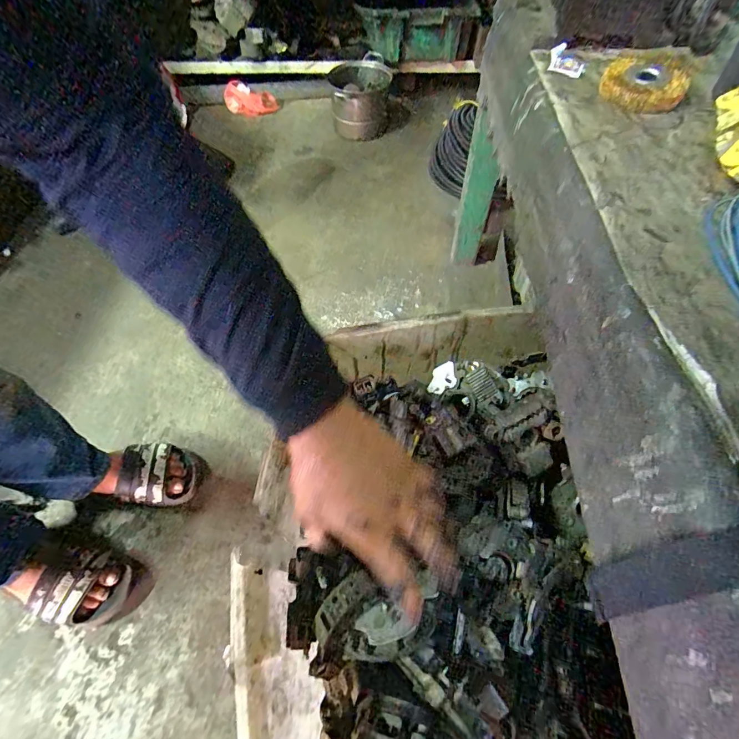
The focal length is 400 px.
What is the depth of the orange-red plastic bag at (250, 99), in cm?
157.4
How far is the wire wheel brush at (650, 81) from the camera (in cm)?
50.9
